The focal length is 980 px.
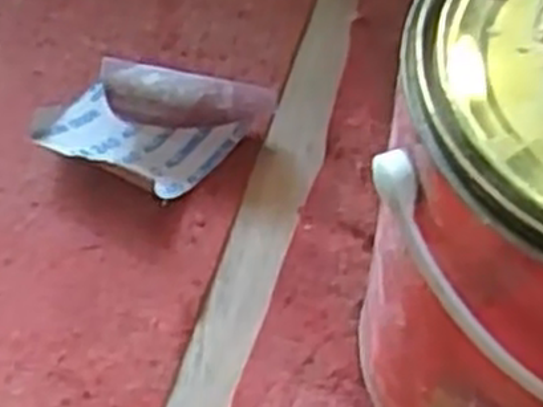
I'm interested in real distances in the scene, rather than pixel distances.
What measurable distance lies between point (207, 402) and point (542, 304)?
9.70 inches

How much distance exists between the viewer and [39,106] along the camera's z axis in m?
0.619

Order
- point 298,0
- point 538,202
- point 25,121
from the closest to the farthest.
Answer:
point 538,202, point 25,121, point 298,0

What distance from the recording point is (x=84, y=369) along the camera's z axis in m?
0.538

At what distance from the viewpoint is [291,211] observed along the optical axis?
0.592 meters

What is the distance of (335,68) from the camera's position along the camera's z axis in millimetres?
628

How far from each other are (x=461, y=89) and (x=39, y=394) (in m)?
0.301

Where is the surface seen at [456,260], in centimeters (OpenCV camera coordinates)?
(6.5, 2.0, 34.3)

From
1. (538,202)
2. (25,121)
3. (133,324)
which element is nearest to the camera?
(538,202)

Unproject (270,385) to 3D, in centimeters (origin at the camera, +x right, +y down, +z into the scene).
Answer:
(0.0, 9.4, 52.6)

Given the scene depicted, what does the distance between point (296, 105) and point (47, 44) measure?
6.84 inches

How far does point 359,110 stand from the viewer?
59.4cm

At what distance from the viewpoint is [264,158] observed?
62.3cm

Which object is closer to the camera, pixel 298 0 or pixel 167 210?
pixel 167 210

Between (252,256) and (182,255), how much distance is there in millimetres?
41

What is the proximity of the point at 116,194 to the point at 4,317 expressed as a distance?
9.7 cm

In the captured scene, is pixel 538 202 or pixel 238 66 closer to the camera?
pixel 538 202

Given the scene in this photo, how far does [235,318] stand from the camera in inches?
21.80

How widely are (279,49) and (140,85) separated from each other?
125mm

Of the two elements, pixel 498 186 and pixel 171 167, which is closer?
pixel 498 186

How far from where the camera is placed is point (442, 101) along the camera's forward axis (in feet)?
1.084

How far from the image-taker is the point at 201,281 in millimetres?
566

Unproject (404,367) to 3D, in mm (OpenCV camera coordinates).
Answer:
(61, 75, 454)
